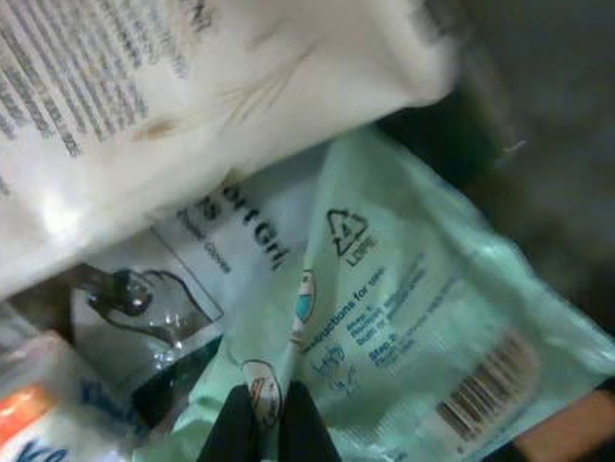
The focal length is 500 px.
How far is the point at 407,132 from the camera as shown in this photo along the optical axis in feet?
0.42

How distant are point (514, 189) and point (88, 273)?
11.2 centimetres

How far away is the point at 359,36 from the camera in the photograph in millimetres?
90

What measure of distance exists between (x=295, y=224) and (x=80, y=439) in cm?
6.5

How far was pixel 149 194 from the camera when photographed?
9.5cm

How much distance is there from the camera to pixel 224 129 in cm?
8.9

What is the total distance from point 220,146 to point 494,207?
0.266 feet

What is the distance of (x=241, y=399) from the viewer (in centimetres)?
8.7

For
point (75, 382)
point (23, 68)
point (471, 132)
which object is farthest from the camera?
point (471, 132)

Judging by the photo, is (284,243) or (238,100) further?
(284,243)

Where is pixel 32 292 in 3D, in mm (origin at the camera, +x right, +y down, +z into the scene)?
(-66, 15, 115)

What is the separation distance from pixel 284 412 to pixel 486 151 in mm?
87

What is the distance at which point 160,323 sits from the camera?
122 millimetres

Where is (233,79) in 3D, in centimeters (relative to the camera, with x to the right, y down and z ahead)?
(-1.3, -2.7, 8.8)

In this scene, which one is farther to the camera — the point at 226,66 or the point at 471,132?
the point at 471,132

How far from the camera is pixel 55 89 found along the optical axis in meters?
0.09

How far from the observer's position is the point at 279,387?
0.293 feet

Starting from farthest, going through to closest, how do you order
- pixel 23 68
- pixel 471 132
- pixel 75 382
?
1. pixel 471 132
2. pixel 75 382
3. pixel 23 68

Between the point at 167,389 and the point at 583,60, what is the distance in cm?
13.6

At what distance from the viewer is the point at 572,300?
145 millimetres

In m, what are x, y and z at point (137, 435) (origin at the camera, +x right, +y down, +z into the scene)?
(-0.041, 0.049, 0.116)

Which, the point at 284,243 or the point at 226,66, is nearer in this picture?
the point at 226,66

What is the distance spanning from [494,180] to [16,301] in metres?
0.12
